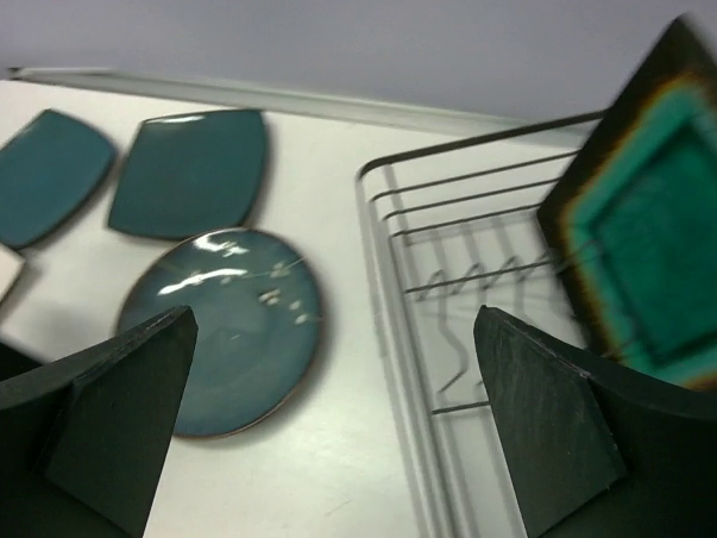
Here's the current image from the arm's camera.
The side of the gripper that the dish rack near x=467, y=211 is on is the right.
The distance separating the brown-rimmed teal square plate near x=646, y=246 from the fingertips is 0.27 m.
